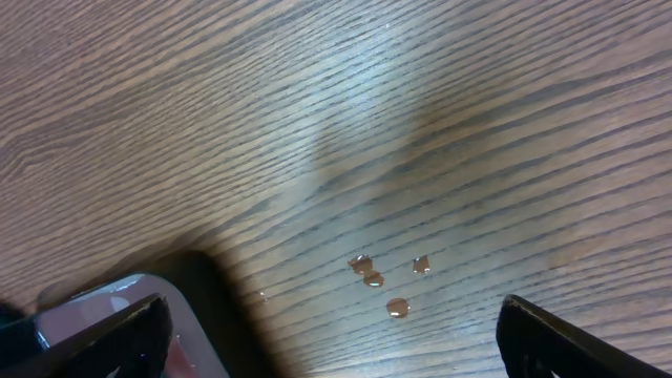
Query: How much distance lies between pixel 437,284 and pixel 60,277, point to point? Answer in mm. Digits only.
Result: 265
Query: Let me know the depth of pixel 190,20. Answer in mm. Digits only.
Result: 182
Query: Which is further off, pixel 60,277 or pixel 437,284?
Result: pixel 60,277
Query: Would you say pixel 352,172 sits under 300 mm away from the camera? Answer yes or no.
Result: yes
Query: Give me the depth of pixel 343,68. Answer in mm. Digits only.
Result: 174
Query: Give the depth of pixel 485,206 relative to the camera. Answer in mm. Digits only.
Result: 178
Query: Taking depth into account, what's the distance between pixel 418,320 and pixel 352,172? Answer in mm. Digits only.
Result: 98
